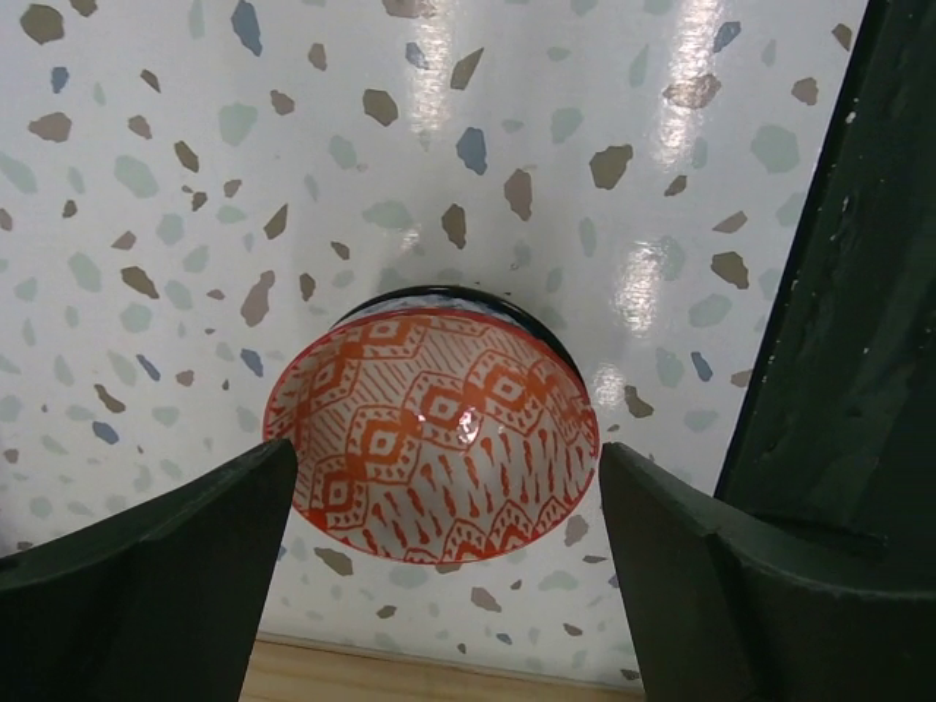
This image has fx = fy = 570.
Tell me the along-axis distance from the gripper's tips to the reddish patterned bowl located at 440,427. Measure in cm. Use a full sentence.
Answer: Along the tool axis, the reddish patterned bowl located at 440,427 sits beyond the tool tip by 5.1 centimeters.
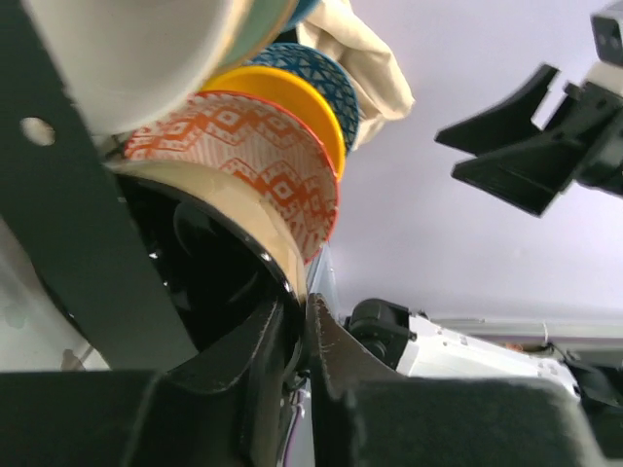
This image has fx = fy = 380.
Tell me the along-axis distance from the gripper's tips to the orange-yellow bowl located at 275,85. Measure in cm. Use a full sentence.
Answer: Along the tool axis, the orange-yellow bowl located at 275,85 sits beyond the tool tip by 14.5 centimeters.
